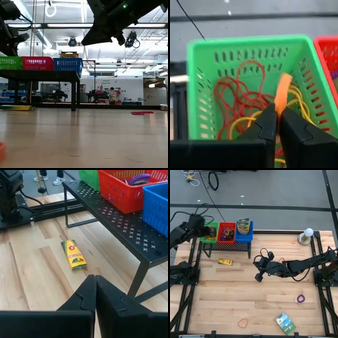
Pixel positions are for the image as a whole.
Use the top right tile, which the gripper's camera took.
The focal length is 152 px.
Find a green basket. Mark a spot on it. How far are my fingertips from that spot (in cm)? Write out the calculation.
Where the fingertips would meet: pixel (277, 111), depth ≈ 11.0 cm
Green basket: pixel (252, 88), depth ≈ 17.5 cm
Forward = object depth - fingertip depth = 17.5 - 11.0 = 6.5 cm
Right of the fingertips ≈ -2.3 cm
Down from the fingertips ≈ -1.5 cm
Distance = √(forward² + right² + down²) = √(6.5² + (-2.3)² + (-1.5)²) = 7.1 cm
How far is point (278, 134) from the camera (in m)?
0.094
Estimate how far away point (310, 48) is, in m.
0.145
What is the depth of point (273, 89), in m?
0.178
